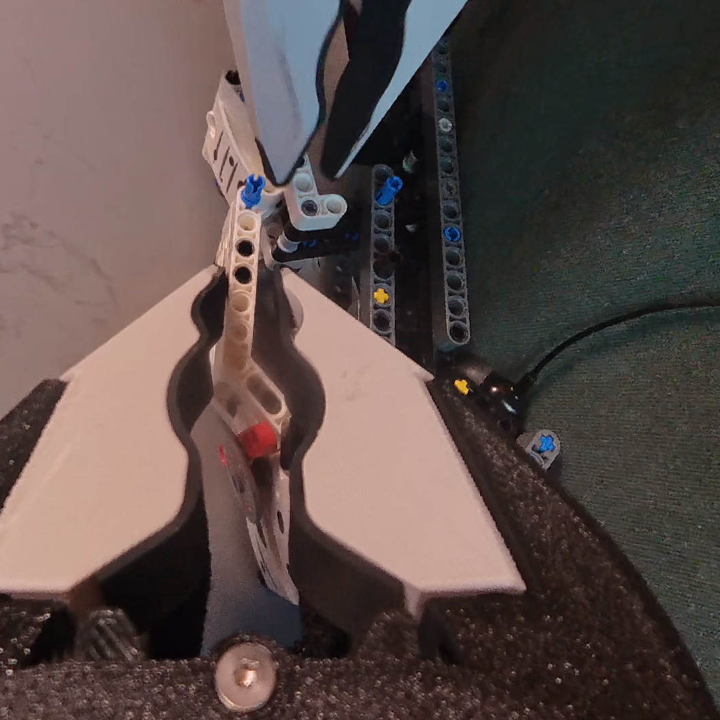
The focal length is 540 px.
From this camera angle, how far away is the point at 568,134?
170 millimetres

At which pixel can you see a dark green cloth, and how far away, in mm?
[700,175], 148 mm

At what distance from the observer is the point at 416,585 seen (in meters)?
0.068

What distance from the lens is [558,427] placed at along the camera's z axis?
168mm

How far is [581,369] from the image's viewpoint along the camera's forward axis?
165mm

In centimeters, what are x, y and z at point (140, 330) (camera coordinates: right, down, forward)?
(-4.6, -0.6, 10.5)

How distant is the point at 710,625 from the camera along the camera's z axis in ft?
0.473

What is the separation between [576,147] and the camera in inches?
6.61

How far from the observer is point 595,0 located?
0.544 feet

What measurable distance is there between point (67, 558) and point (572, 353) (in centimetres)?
14.1

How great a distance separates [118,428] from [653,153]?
0.148 metres

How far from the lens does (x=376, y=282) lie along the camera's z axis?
0.158 m

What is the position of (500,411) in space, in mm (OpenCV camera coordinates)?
(37, 14, 165)

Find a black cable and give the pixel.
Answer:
[663, 307]
